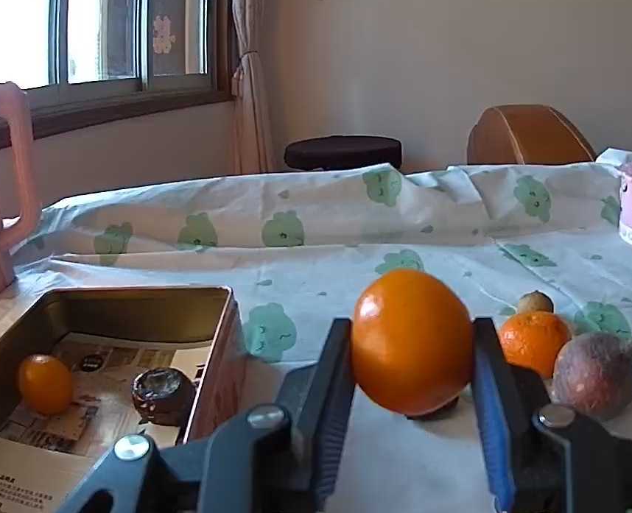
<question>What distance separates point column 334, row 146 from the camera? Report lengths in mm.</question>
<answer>Maybe 2215 mm.</answer>
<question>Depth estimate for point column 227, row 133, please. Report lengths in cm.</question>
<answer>The camera is 235.5 cm from point column 227, row 133.</answer>
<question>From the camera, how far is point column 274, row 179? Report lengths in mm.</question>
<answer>Looks like 504 mm.</answer>
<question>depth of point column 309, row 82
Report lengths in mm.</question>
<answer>I'd estimate 2538 mm.</answer>
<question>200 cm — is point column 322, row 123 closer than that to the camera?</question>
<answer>nope</answer>
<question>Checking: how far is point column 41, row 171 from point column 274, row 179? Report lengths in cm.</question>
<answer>Estimated: 109.7 cm.</answer>
